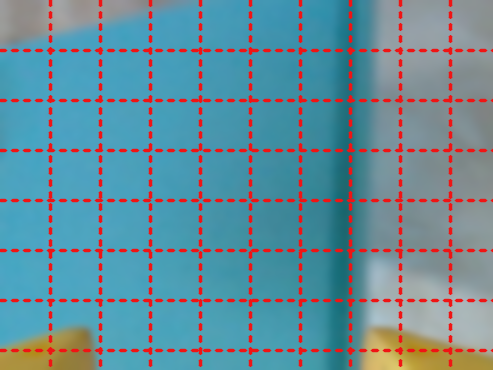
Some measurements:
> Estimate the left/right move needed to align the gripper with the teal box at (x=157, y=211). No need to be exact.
2 cm left
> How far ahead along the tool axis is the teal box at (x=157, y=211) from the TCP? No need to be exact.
about 6 cm
